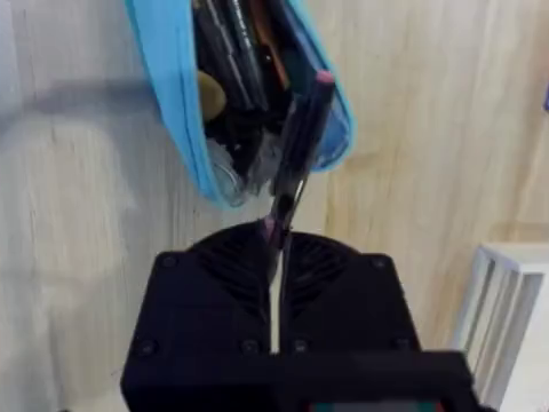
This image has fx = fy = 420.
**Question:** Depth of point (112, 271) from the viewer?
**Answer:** Approximately 0.328 m.

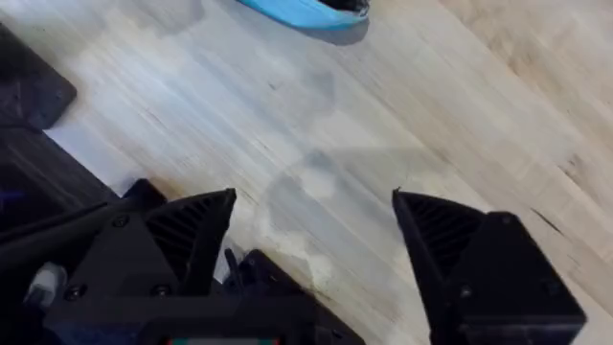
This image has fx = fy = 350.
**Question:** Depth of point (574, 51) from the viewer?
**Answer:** Approximately 0.425 m.

